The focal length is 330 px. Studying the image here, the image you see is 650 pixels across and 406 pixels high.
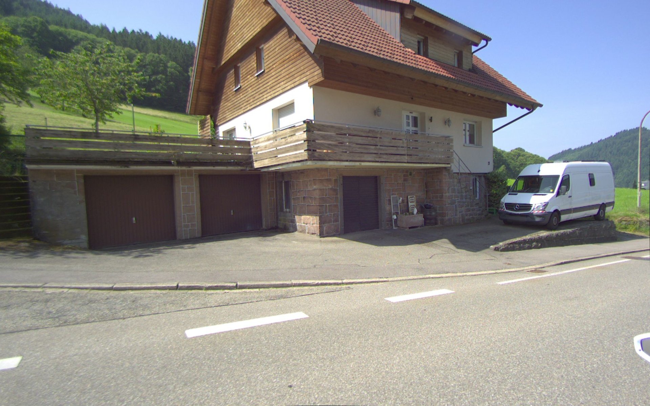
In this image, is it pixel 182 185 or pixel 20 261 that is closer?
pixel 20 261

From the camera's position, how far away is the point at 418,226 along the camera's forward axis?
1311cm

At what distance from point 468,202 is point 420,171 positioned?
2.81 m

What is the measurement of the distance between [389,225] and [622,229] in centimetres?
1350

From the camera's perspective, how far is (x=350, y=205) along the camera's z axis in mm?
12309

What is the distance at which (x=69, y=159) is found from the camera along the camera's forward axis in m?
8.98

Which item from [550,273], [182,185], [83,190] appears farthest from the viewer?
[182,185]

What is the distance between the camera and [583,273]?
25.2 ft

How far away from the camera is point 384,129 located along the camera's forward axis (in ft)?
36.8

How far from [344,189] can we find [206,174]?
505 centimetres

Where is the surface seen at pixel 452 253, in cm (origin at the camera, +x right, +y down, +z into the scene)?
(346, 129, 923)

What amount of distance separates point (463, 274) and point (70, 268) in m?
7.89

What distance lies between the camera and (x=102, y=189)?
10203 mm

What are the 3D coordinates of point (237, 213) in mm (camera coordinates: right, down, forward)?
(-3435, 313, 12764)

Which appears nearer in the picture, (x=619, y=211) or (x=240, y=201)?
(x=240, y=201)

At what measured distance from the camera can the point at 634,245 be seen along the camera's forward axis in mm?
12527

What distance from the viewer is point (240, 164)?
39.2 ft

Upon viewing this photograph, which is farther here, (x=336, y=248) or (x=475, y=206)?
(x=475, y=206)

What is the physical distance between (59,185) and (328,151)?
7.62m

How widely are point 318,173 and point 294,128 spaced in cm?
207

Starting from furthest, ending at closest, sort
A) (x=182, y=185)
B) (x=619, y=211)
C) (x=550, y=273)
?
(x=619, y=211)
(x=182, y=185)
(x=550, y=273)

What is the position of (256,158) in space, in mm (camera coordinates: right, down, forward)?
(-2552, -1631, 12043)

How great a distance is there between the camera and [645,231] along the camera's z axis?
17508 mm
